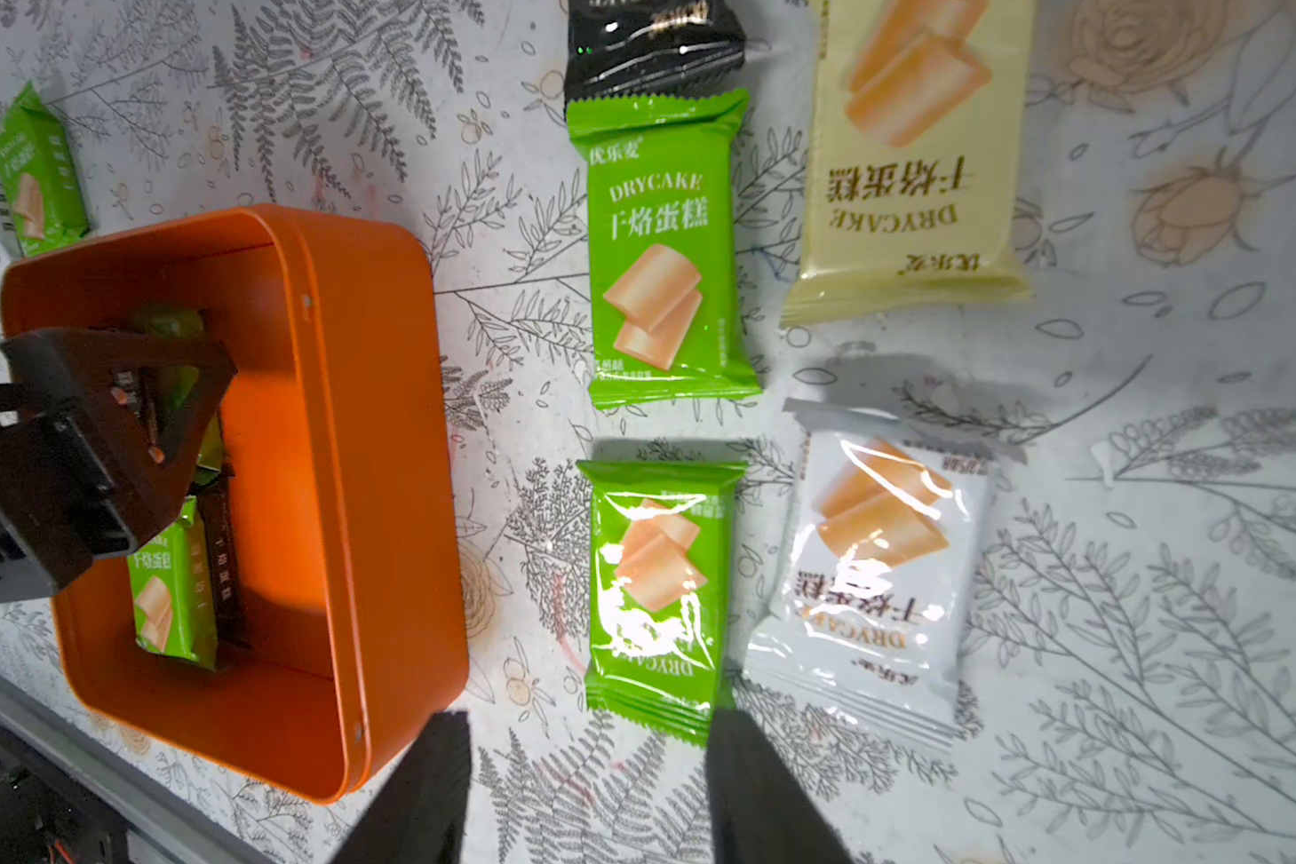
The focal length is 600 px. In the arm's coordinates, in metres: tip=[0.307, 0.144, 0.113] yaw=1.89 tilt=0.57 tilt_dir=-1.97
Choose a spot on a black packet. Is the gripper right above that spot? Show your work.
Black packet: at (652, 27)
Going straight down, the gripper lands at: (719, 566)
Error right in the image ≈ -0.021 m
Error up in the image ≈ 0.137 m
Image right, in the arm's axes = (cos(yaw), sin(yaw)) = (cos(1.89), sin(1.89)) = (-0.314, 0.949)
Image up, in the arm's axes = (-sin(yaw), cos(yaw)) = (-0.949, -0.314)
Move = error right · image right + error up · image up = -0.021 · (-0.314, 0.949) + 0.137 · (-0.949, -0.314) = (-0.123, -0.063) m
Goal = tip + move = (0.307, 0.144) + (-0.123, -0.063) = (0.184, 0.081) m
Distance to move = √((-0.123)² + (-0.063)²) = 0.138 m
Lined up (within 0.02 m)? 0.138 ≥ 0.02, so no
